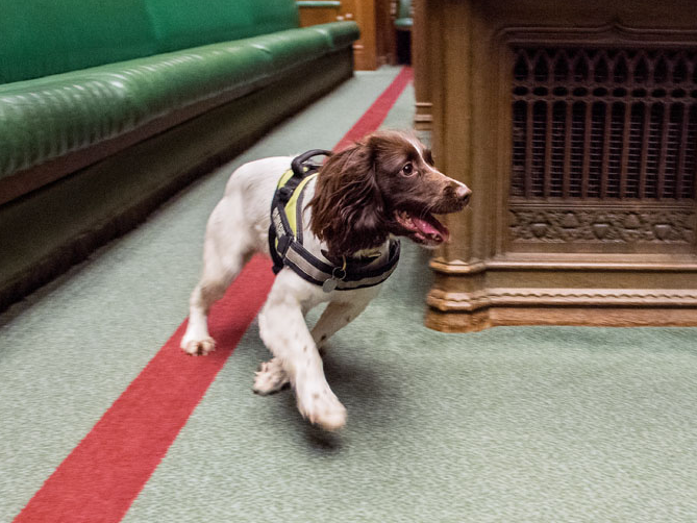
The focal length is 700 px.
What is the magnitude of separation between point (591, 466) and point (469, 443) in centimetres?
23

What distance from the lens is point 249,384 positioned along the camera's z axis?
169 centimetres

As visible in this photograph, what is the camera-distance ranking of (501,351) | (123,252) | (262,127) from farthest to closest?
(262,127) → (123,252) → (501,351)

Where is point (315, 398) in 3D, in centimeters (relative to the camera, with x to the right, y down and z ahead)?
(-6, 26, 135)

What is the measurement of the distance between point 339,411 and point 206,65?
2328mm

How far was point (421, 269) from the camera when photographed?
2.45 metres

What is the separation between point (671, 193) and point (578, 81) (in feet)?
1.31

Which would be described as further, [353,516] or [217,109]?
[217,109]

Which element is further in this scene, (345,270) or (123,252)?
(123,252)

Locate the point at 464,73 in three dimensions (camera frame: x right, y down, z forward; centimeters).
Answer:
(29, -47, 177)

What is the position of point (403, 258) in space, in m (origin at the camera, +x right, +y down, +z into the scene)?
(0.20, -0.01, 2.57)

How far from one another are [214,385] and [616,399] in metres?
0.93

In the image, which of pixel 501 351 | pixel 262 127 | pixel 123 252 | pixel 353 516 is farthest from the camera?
pixel 262 127

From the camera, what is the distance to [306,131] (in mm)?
4839

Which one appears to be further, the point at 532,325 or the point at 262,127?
the point at 262,127

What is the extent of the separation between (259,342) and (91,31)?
1779mm

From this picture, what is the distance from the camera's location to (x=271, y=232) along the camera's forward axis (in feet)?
5.14

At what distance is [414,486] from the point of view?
130cm

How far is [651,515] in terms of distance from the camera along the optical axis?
47.6 inches

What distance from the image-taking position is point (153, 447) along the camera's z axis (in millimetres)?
1442

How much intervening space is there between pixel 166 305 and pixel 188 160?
1560mm

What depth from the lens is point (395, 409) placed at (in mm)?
1565

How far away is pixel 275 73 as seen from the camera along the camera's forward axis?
4.45 m
